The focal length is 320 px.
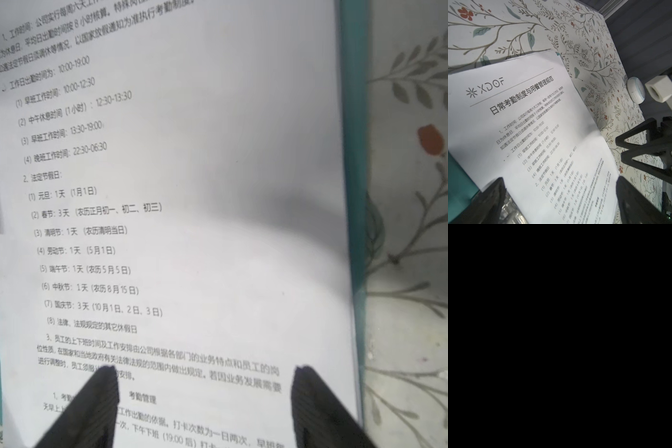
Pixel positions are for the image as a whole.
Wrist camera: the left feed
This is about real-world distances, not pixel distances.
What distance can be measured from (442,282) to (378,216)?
29 mm

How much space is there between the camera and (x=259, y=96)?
0.122 m

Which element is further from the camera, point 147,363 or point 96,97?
point 147,363

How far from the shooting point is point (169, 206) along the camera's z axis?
0.480 feet

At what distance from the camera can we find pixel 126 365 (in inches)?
6.92

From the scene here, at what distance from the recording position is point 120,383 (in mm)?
179

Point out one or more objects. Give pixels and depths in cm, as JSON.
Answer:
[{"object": "files", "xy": [185, 193], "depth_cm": 14.2}]

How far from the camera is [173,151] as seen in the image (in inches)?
5.52

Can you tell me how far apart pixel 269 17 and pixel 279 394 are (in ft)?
0.464

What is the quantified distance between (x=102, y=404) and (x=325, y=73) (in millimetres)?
116

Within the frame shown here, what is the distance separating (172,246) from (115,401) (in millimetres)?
67

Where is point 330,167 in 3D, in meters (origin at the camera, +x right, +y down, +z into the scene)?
(0.038, -0.019, 0.119)

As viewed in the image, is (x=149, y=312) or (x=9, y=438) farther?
(x=9, y=438)

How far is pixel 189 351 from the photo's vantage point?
0.158m

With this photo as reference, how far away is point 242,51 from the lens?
121 millimetres

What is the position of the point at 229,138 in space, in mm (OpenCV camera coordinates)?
(2, -33, 130)

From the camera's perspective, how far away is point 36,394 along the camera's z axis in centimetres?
21.0

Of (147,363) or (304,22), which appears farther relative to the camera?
(147,363)
